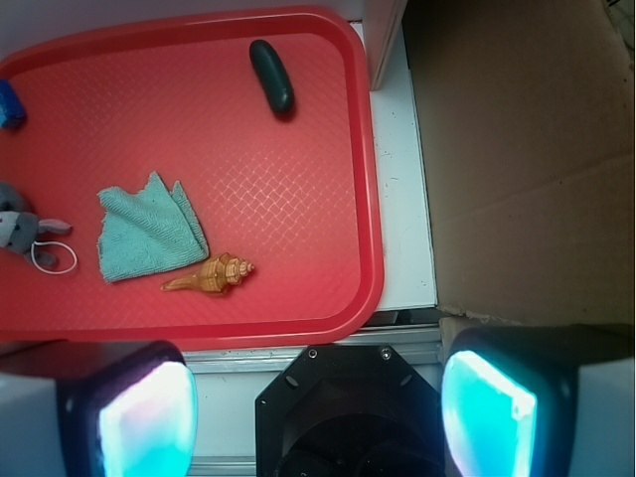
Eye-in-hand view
Q: Depth to the point at (312, 133), please. Give it in cm.
A: 32.9 cm
Q: What's the spatial distance between the point at (220, 283) and the point at (200, 148) in cm?
A: 13.7 cm
Q: Depth of the point at (31, 195) from the viewer in cm?
A: 32.3 cm
Q: What's the 3D distance the point at (214, 363) to the point at (31, 195) in cm?
A: 26.0 cm
Q: I need the actual distance from the point at (58, 87) to the point at (277, 48), not the on-screen one. Give it in cm.
A: 24.2 cm
Q: depth of the point at (58, 87)
Give it in cm.
A: 33.1 cm
Q: Estimate depth: the point at (220, 283). Give it in cm.
A: 30.3 cm
Q: What's the distance to the point at (200, 148) from the camera position in cm?
A: 32.7 cm
